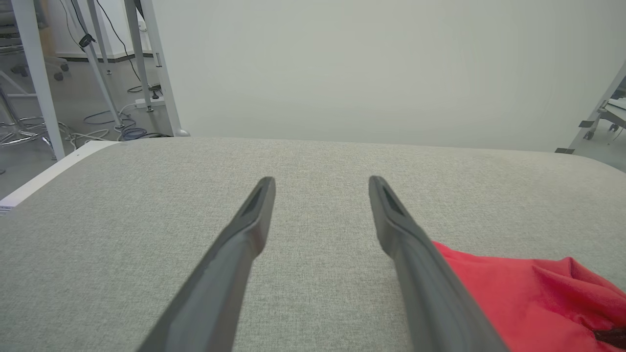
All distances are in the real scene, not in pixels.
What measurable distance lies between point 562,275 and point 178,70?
800mm

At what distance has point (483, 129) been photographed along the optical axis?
0.678 metres

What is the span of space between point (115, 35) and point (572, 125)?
3353mm

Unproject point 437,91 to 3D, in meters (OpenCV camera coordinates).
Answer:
(0.331, -0.204, 0.624)

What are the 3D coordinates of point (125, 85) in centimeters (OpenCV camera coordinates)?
(-147.6, -65.4, 183.8)

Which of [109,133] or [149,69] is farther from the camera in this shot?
[149,69]

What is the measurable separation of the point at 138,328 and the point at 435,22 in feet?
2.343

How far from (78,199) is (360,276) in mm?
350

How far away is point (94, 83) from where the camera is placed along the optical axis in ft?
6.053

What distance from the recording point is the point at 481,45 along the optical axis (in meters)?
0.556

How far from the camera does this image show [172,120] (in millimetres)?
698

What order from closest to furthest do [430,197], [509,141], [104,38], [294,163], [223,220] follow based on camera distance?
1. [223,220]
2. [430,197]
3. [294,163]
4. [509,141]
5. [104,38]

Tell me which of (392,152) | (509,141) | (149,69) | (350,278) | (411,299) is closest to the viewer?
(411,299)

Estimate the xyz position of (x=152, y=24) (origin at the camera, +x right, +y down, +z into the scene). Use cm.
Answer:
(-38.5, -34.8, 55.8)

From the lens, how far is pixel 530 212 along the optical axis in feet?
0.995

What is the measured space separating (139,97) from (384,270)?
200.2cm

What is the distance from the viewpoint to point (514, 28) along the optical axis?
20.92 inches

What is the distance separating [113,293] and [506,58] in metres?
0.838

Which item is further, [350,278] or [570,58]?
[570,58]

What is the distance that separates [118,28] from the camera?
7.194 feet

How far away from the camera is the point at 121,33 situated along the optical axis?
7.303 feet

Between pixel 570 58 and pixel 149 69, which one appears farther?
pixel 149 69

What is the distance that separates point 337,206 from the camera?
29.0 centimetres
